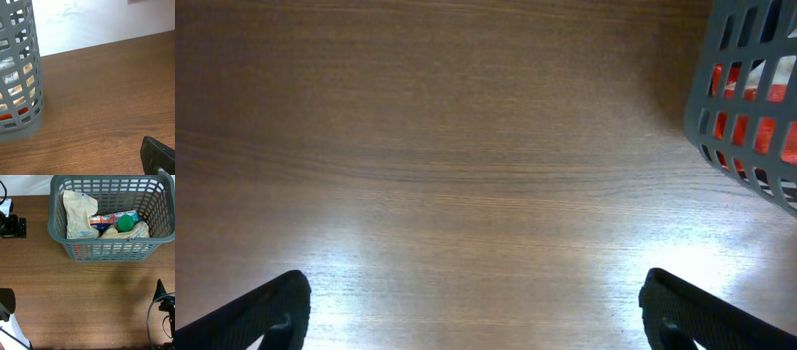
Between the white wall @ x=101, y=19 and the spot at x=90, y=12, how far is it?
A) 5.1 centimetres
B) 10.4 centimetres
C) 7.3 centimetres
D) 3.6 centimetres

A

Between the spot at x=174, y=33 and the spot at x=99, y=17, how far is it?
A) 18.5 centimetres
B) 30.5 centimetres
C) 11.3 centimetres
D) 50.1 centimetres

B

Between the spot at x=148, y=10 and the spot at x=110, y=67, how far is it?
A) 7.1 centimetres
B) 30.2 centimetres
C) 14.6 centimetres

B

Between the spot at x=138, y=138 and the spot at x=87, y=23, how far is it?
A) 43.7 centimetres
B) 25.2 centimetres

A

what depth is the white wall @ x=101, y=19 at
A) 27.8 centimetres
B) 122.4 centimetres
C) 58.3 centimetres
D) 13.2 centimetres

C

How far does the camera sit from the spot at x=110, y=67?
A) 48.6 centimetres
B) 25.8 centimetres

A

Estimate the depth separation of the spot at x=90, y=12 relative to the spot at x=138, y=138.
A) 26.9 centimetres
B) 53.7 centimetres

A

what is distance of the spot at x=87, y=23 to the camera
A) 57.5 centimetres
B) 270.8 centimetres
C) 124.8 centimetres
D) 587.4 centimetres

A

